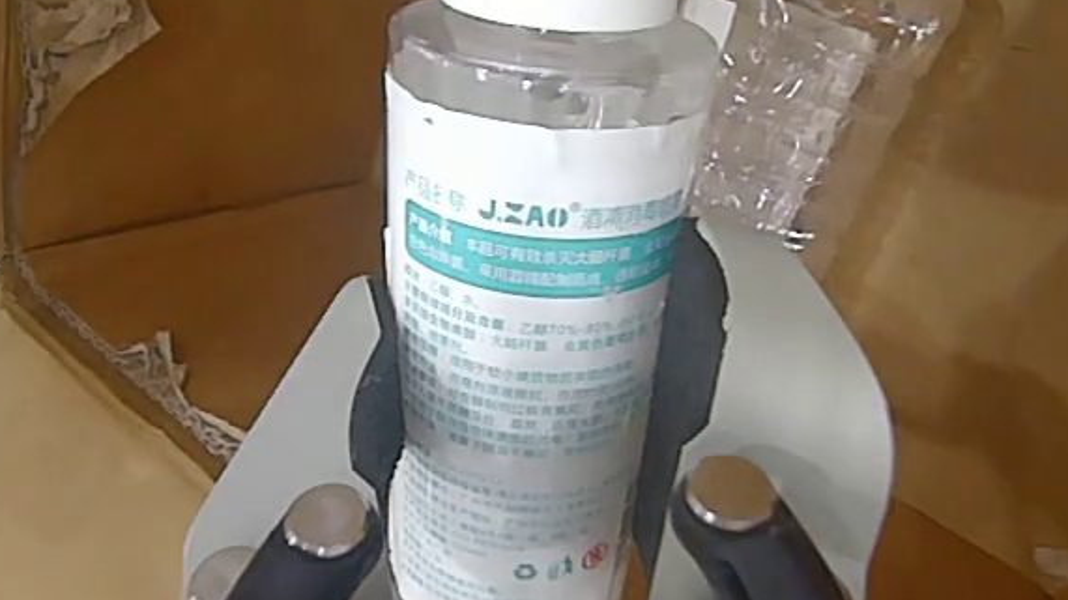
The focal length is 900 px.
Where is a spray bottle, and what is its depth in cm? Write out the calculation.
Position in the image: (545, 137)
Edge pixels: (387, 51), (711, 105)
Size in the image = sqrt((711 - 387)^2 + (105 - 51)^2) = 328 px
Actual size: about 3.7 cm
Depth = focal length * actual size / size in the image = 900 * 3.7 / 328 = 10.2 cm
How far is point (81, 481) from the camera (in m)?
0.23
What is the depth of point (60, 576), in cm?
22.6
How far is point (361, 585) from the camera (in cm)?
8.4
